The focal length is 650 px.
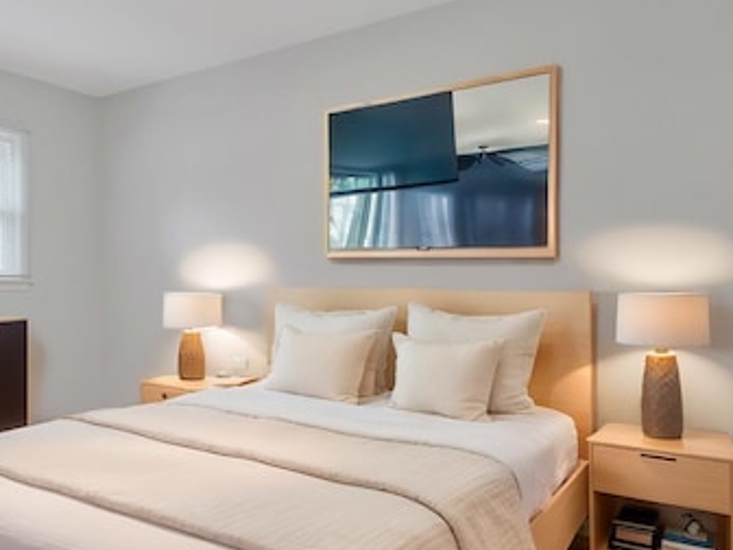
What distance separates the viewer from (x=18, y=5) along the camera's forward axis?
3.02 metres

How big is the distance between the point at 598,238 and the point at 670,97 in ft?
2.06

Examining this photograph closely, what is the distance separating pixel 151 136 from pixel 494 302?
104 inches

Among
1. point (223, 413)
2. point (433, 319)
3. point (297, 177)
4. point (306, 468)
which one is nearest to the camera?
point (306, 468)

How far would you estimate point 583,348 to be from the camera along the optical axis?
305 cm

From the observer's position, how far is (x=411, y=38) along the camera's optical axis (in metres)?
3.53

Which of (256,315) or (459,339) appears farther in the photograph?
(256,315)

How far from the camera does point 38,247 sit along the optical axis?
4.16m

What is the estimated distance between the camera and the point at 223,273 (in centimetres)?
411

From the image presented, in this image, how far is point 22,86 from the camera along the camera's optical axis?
4076 mm

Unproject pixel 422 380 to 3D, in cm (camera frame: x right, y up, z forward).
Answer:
(21, -44, 277)

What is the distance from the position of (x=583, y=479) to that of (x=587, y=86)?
1689 millimetres

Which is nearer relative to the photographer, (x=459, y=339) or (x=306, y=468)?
(x=306, y=468)

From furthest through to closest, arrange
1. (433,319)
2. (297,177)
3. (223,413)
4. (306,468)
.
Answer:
(297,177) > (433,319) > (223,413) > (306,468)

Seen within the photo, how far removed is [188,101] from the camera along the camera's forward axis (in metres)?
4.25

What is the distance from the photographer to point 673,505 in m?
2.63

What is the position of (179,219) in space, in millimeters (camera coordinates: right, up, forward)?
(-1278, 381, 4274)

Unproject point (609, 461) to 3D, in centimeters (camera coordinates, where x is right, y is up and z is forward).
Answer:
(89, -71, 267)

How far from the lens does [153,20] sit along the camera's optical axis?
131 inches

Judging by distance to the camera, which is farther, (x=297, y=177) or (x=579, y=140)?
(x=297, y=177)

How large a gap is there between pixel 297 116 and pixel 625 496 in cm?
253

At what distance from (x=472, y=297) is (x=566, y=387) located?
22.8 inches

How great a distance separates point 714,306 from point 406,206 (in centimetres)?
140
